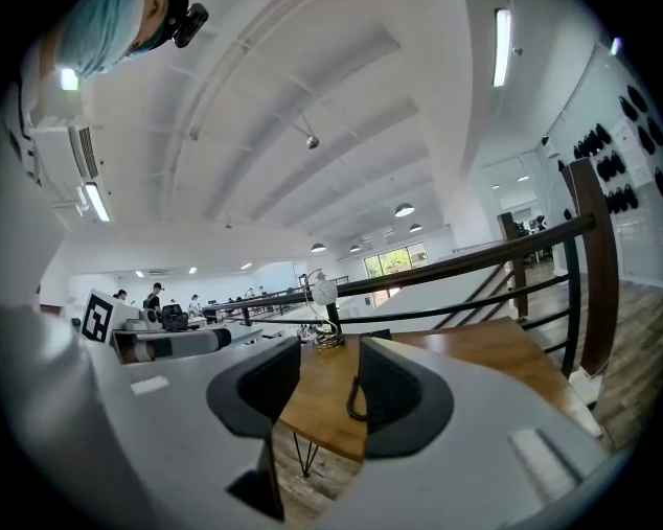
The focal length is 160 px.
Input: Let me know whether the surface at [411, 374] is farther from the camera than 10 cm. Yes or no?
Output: no
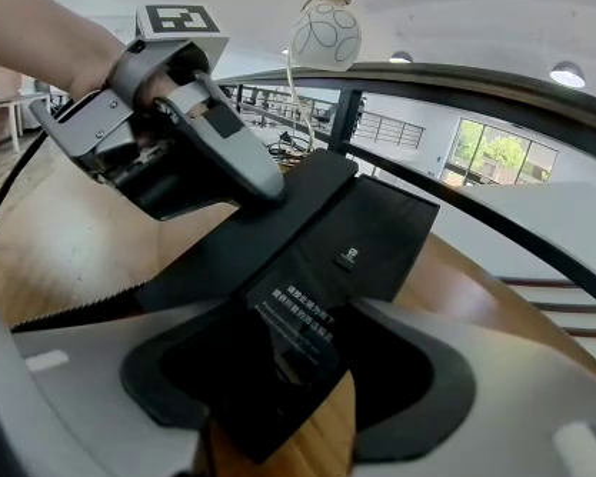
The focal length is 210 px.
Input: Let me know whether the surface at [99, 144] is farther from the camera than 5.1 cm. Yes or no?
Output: yes
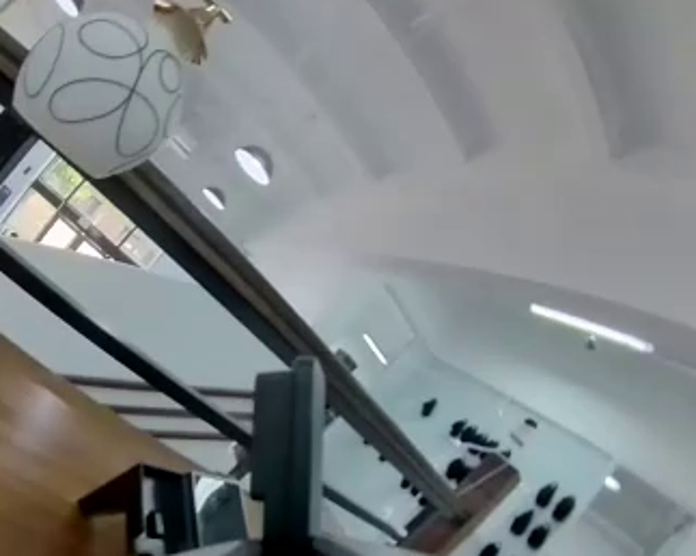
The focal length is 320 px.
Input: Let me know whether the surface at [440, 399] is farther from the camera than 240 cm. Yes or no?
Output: yes
